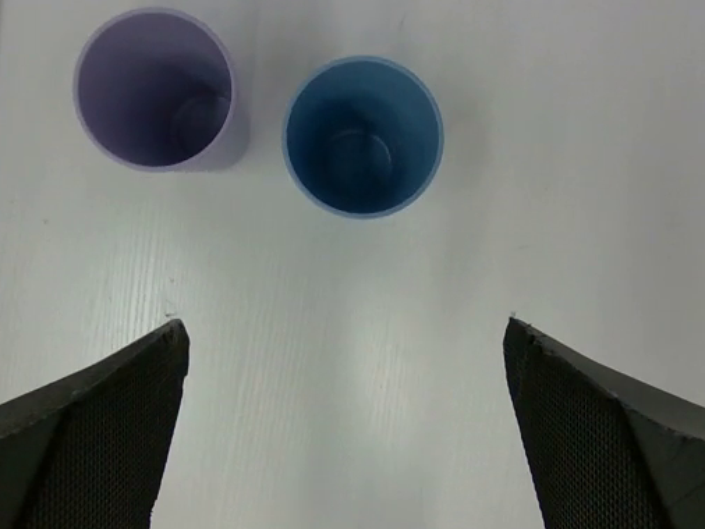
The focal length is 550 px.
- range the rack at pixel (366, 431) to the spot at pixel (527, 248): not found
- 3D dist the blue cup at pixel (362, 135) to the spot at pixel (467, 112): 8.3 cm
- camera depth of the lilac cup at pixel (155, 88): 35.8 cm
